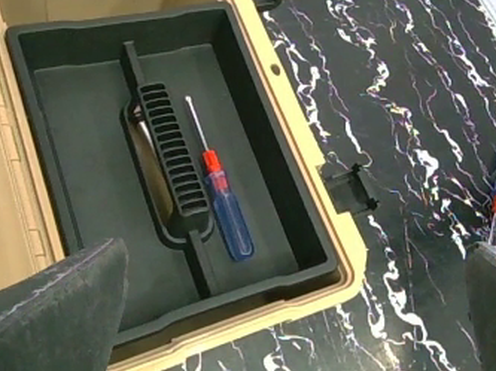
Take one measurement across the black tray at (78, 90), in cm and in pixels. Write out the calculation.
Physical size ≈ 20.0 cm
Opposite edges: (50, 191), (281, 126)
Apparent size = √((281 − 50)² + (191 − 126)²) = 240 px
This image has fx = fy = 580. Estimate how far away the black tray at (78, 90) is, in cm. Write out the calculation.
Depth = focal length × physical size ÷ apparent size = 580 × 20.0 ÷ 240 = 48.3 cm
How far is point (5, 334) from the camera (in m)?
0.090
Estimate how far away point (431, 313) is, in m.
0.688
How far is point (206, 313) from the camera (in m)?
0.440
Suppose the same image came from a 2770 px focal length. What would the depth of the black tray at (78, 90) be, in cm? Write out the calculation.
Depth = focal length × physical size ÷ apparent size = 2770 × 20.0 ÷ 240 = 230.8 cm
